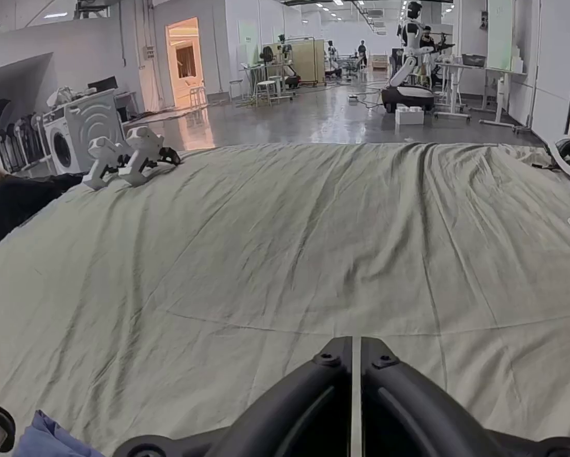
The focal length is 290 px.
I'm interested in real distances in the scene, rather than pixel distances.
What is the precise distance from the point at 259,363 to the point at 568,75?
288.3 centimetres

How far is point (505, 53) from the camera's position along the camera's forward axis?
7.794 ft

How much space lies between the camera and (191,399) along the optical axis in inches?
11.06

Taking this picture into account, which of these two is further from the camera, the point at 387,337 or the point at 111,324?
the point at 111,324

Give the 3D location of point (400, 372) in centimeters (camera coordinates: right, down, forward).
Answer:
(3.1, 4.2, 7.4)

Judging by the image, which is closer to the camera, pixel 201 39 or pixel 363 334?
pixel 363 334

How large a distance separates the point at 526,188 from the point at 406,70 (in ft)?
11.369

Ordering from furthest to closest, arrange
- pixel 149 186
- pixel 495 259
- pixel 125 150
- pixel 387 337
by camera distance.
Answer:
pixel 125 150, pixel 149 186, pixel 495 259, pixel 387 337

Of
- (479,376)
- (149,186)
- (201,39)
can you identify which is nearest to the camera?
(479,376)

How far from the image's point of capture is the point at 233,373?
304mm

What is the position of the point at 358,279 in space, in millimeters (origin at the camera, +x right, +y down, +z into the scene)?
(101, 71, 397)

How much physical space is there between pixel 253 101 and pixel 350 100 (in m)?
1.977

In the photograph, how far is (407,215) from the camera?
0.509m

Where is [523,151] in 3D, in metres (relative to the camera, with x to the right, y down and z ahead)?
(0.773, -0.261, 0.727)

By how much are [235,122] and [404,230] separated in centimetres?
435.9

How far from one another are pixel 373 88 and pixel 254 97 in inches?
93.55

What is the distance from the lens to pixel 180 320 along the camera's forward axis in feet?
1.253

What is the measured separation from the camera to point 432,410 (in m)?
0.056

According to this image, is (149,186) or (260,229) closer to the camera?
(260,229)

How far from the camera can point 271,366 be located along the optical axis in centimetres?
30.5

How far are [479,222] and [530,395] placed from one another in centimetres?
33.7

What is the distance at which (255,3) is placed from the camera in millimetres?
6002

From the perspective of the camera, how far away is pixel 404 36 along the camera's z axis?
2.979 meters
